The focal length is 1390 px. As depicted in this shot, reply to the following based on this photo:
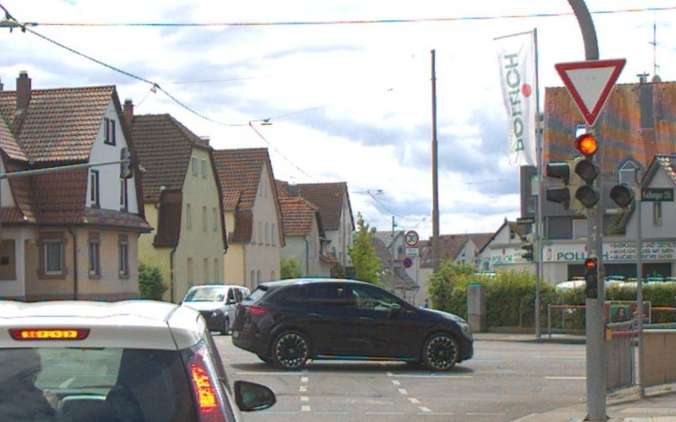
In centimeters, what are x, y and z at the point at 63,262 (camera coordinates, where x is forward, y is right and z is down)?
(6154, -1227, 218)

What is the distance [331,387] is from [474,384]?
2.77 m

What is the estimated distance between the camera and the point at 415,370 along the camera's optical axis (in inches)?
1063

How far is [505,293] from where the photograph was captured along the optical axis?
48.0m

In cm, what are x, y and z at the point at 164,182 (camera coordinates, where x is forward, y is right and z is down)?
(7564, -943, -151)

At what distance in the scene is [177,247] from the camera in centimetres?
7471

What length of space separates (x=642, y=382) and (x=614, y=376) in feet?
5.40

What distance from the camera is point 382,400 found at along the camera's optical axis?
20229mm

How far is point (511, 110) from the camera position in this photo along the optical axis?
55.0 meters

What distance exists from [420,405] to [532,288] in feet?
91.8

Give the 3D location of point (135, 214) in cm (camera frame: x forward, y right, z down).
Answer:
(6824, -1000, 15)

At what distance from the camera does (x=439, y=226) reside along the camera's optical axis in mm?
58256

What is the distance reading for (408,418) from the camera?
17.4 metres

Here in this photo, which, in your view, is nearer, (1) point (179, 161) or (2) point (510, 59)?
(2) point (510, 59)

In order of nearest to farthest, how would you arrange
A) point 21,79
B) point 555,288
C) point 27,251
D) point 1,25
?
point 1,25
point 555,288
point 27,251
point 21,79

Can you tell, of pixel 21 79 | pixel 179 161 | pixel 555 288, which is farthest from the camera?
pixel 179 161

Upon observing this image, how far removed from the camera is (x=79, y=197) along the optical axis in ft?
202

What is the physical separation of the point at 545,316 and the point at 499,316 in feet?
7.30

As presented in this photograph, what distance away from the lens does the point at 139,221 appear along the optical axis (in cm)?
6797

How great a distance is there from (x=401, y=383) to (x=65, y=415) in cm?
1814

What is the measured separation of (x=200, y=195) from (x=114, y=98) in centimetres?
1406

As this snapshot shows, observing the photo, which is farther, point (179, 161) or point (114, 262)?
point (179, 161)

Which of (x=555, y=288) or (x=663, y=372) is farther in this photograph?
(x=555, y=288)
